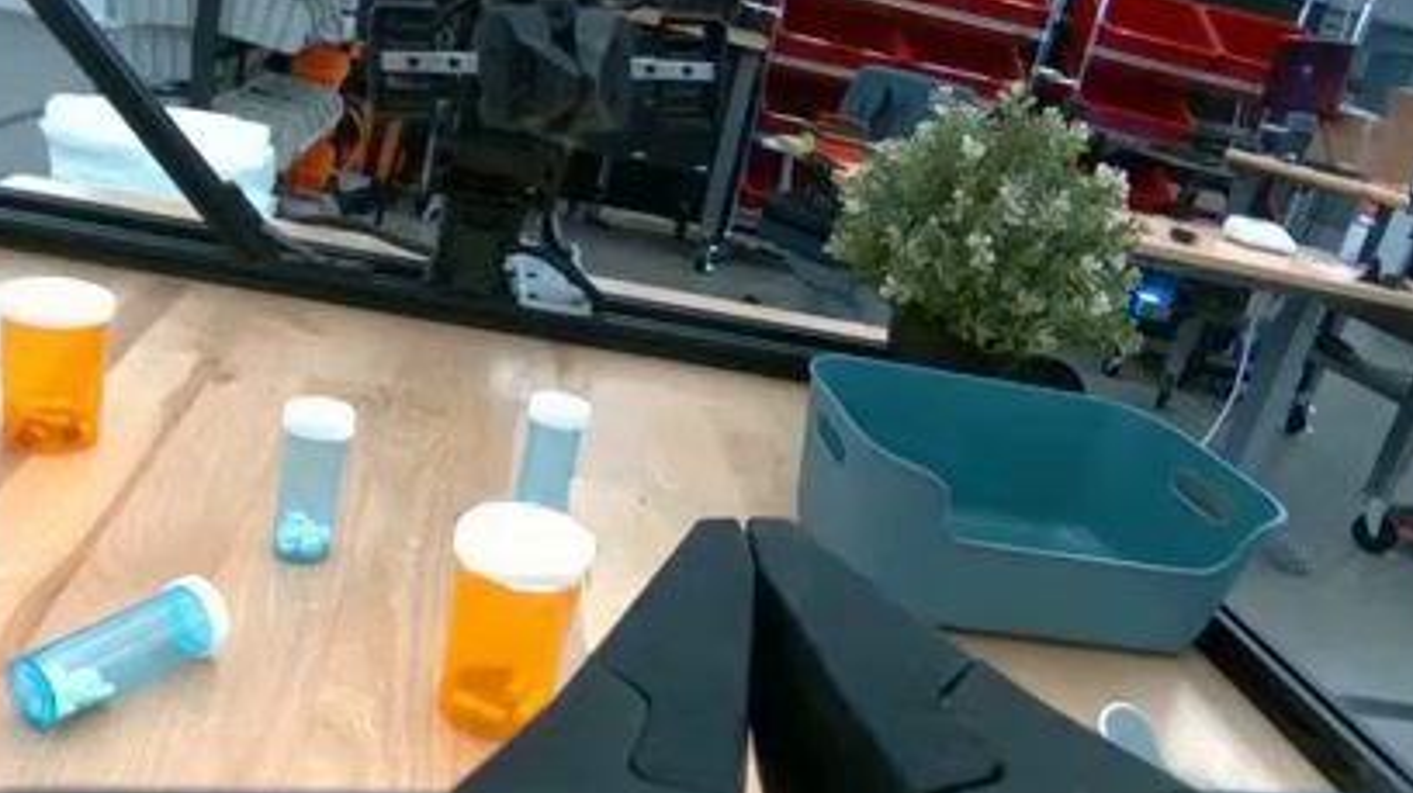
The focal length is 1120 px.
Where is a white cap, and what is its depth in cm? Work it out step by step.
Location: (528, 548)
Edges: (455, 547), (593, 547)
Apparent span = 593 − 455 = 138 px
True span ≈ 4.4 cm
Distance from the camera = focal length × true span / apparent span = 1120 × 4.4 / 138 = 35.7 cm
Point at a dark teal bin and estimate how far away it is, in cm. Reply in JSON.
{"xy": [1033, 514], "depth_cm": 61.0}
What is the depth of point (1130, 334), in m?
0.631
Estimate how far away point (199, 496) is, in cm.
46.7
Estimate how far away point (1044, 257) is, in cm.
62.5
